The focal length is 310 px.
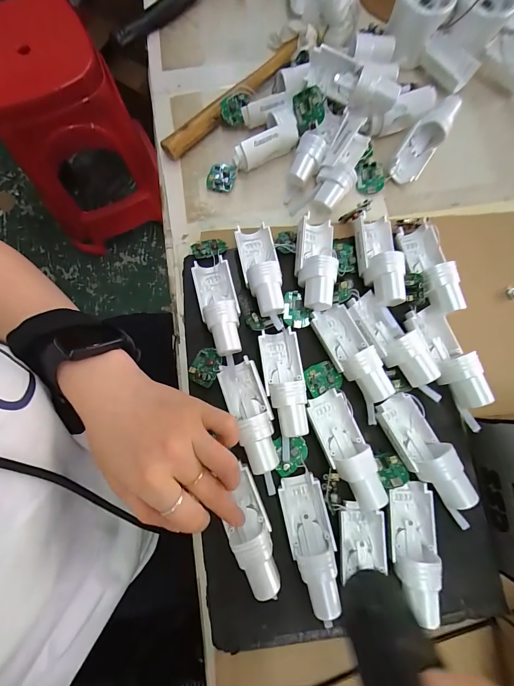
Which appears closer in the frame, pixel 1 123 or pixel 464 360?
pixel 464 360

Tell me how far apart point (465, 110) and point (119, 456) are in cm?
48.4

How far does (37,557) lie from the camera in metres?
0.18

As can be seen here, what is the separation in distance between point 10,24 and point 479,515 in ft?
3.79

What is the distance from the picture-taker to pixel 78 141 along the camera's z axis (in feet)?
2.41

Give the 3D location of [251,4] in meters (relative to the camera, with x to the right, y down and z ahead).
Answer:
(-0.007, -0.432, 0.403)

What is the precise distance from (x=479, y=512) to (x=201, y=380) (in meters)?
0.27

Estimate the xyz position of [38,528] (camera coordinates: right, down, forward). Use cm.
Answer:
(-13.3, 11.3, 18.7)

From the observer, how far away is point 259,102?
1.083 feet

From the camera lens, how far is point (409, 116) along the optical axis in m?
0.34

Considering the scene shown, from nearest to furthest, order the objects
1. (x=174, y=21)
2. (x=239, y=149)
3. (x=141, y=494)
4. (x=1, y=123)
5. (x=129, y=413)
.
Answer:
(x=141, y=494)
(x=129, y=413)
(x=239, y=149)
(x=174, y=21)
(x=1, y=123)

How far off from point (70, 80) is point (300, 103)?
0.63 meters

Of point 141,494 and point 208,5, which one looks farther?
point 208,5

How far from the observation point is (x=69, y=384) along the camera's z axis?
214 millimetres

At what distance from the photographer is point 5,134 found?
2.218 ft

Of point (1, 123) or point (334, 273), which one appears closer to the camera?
point (334, 273)

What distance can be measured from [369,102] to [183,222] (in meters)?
0.23

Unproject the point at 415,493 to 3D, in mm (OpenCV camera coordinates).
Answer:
(134, 128, 265)

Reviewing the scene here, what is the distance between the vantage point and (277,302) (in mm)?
267

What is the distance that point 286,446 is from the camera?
26.3cm

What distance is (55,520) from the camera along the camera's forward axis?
0.20m

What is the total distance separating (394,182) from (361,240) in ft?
0.35

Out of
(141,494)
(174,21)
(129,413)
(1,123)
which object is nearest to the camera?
(141,494)
